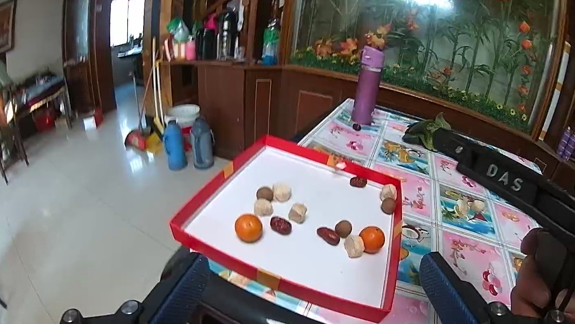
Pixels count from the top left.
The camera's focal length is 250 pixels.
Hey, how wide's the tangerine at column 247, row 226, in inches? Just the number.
1.3
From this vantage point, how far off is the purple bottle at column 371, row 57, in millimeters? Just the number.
589
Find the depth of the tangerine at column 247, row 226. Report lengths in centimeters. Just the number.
27.5
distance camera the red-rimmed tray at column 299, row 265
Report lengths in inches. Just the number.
10.8
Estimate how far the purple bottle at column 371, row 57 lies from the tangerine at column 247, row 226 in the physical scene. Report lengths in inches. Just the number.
21.4
